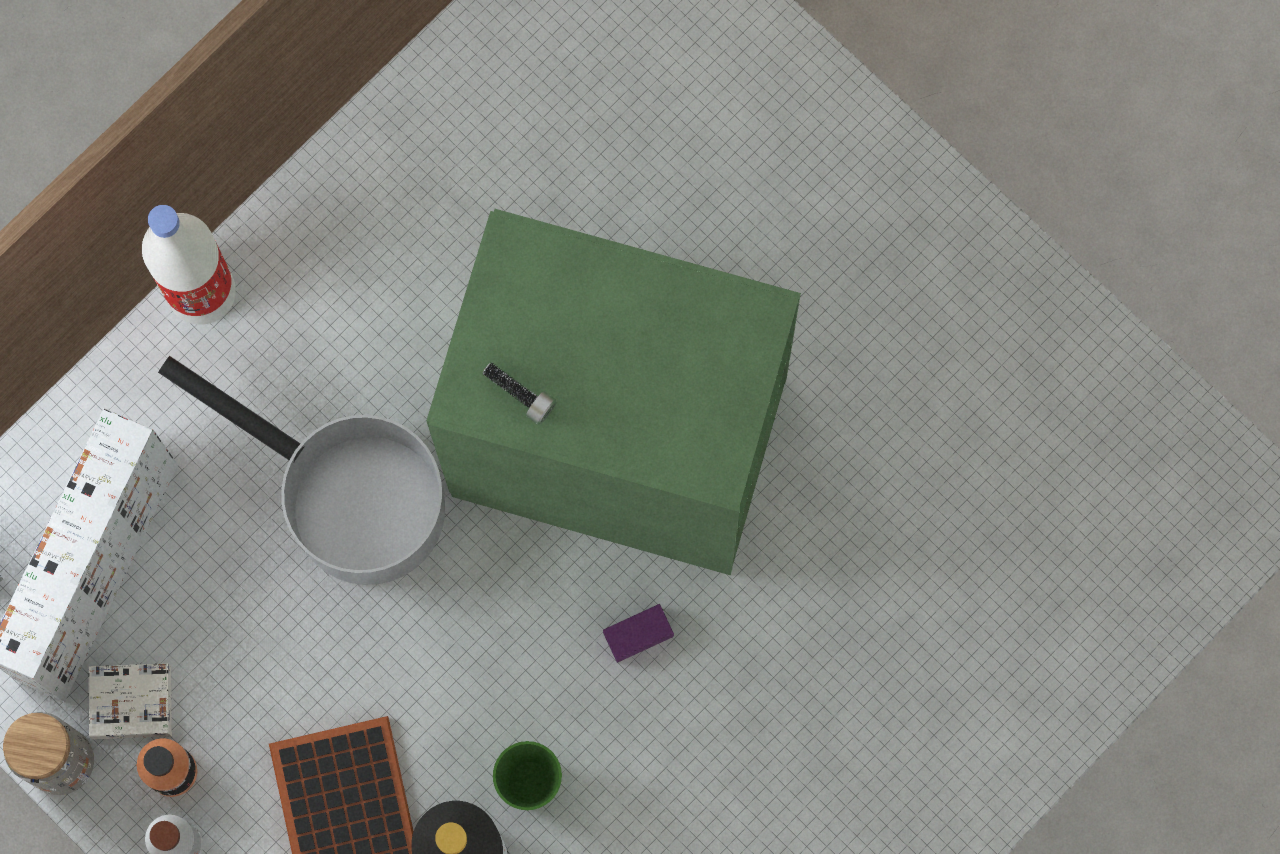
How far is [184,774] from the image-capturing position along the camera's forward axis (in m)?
3.617

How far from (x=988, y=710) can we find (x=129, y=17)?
5.099ft

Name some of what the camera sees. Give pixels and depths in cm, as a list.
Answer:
- jar [48, 753]: 354.5 cm
- block [638, 633]: 369.3 cm

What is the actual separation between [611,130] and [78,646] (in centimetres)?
81.2

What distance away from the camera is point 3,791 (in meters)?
4.302

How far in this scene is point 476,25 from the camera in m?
3.861

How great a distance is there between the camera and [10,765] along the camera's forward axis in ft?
11.626

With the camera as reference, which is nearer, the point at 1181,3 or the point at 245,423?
the point at 245,423

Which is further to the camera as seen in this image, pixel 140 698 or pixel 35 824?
pixel 35 824

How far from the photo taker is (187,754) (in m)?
3.634

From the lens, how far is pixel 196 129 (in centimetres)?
386.6

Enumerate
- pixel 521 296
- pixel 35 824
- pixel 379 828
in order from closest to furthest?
pixel 521 296 → pixel 379 828 → pixel 35 824

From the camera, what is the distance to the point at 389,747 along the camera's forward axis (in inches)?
145.04

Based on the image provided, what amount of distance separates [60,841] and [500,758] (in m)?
0.897

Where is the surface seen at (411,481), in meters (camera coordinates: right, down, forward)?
(-0.247, 0.059, 3.753)

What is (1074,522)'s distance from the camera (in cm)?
374.3

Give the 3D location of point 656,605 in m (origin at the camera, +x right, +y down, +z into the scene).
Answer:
(0.018, 0.191, 3.699)

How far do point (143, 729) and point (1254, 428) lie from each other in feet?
4.065
